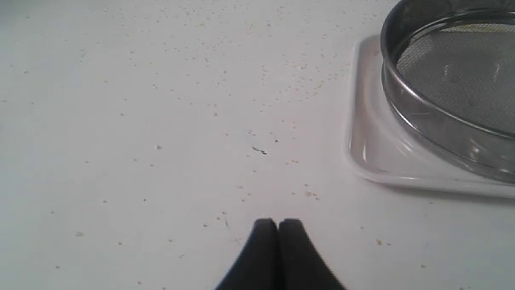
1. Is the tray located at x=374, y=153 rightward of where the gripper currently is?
Yes
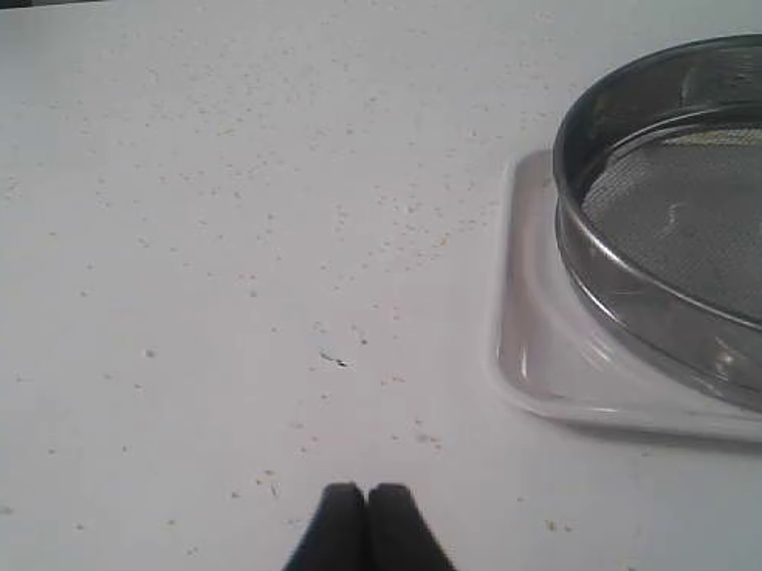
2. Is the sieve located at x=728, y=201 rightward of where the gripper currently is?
Yes
